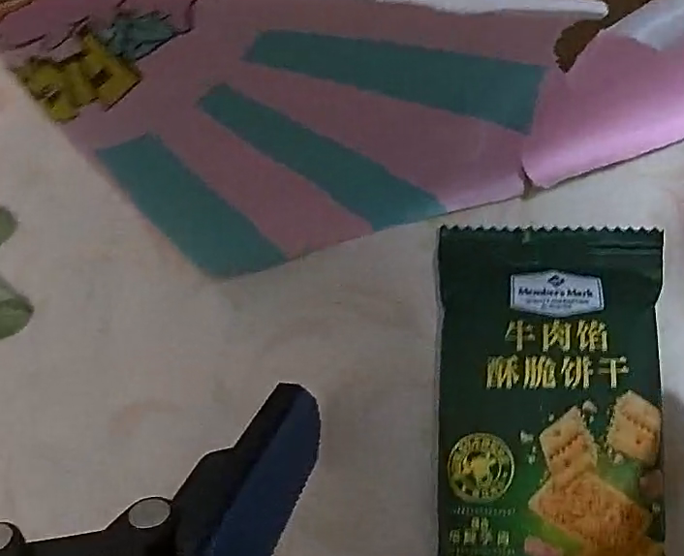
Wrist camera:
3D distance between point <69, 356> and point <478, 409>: 10.8 centimetres
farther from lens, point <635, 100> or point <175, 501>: point <635, 100>
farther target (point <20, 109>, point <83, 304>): point <20, 109>
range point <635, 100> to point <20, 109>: 20.3 centimetres
